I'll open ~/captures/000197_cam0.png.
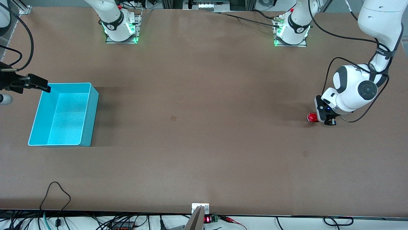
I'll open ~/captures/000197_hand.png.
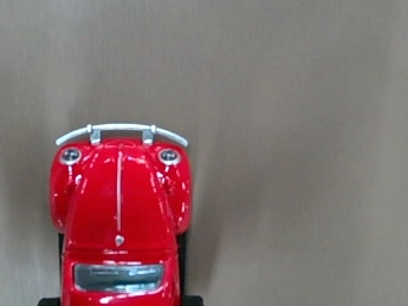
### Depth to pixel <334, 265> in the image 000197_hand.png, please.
17.6 cm

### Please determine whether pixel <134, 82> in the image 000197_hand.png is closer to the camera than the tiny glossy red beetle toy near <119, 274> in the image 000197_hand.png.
Nope

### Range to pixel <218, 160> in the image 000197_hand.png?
16.3 cm

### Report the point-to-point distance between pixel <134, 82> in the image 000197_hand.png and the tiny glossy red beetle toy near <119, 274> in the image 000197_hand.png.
6.4 cm

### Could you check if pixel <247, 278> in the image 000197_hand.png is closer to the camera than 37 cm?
Yep

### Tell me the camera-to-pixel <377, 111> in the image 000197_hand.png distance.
16.9 cm

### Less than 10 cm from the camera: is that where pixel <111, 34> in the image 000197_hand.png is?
Nope

